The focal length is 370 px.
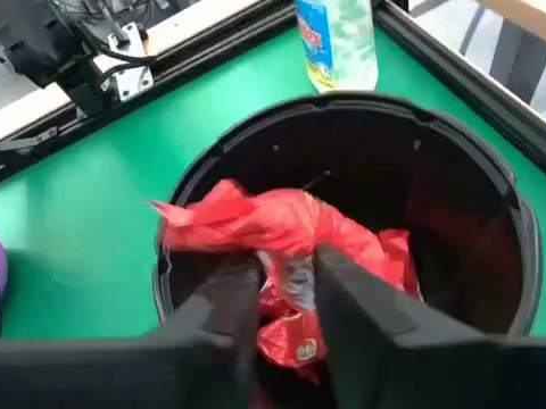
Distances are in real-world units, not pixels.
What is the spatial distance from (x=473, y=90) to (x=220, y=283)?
1.122 ft

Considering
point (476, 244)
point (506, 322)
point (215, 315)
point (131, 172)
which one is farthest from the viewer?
point (131, 172)

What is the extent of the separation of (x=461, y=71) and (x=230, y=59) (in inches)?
10.91

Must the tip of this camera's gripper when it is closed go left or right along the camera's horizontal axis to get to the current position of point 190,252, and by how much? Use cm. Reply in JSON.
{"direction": "left", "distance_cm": 5.2}

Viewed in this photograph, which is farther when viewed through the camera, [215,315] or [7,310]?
[7,310]

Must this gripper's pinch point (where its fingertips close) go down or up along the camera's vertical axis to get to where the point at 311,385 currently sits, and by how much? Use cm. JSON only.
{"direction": "down", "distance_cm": 9.7}

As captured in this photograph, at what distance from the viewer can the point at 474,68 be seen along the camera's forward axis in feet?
1.14

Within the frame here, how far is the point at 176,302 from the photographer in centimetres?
18.6

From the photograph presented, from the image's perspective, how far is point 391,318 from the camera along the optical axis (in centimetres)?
6.5

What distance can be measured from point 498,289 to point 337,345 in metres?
0.12

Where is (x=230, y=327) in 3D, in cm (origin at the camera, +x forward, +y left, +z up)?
(6.1, 0.7, -2.1)

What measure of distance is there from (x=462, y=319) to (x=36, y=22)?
469mm

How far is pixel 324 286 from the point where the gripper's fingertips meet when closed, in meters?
0.02

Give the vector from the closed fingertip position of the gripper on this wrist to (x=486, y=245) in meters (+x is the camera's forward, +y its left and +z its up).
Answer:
(0.082, -0.104, -0.003)

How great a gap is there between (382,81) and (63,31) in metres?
0.35

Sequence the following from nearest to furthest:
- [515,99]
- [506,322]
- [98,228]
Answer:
[506,322] < [515,99] < [98,228]

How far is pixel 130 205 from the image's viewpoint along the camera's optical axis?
15.91 inches

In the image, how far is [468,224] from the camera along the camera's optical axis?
207 millimetres

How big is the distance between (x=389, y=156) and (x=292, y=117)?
6.5cm

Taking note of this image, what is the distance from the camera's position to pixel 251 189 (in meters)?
0.26

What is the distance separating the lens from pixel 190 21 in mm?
555

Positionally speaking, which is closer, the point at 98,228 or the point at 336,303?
the point at 336,303

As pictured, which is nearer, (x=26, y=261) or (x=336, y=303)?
(x=336, y=303)

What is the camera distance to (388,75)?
39.2 centimetres

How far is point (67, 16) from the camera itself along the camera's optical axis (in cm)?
39.2

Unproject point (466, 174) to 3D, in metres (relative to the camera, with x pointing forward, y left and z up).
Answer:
(0.191, -0.097, 0.015)

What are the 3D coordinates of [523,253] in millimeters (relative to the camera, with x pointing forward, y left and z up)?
(154, -100, -20)
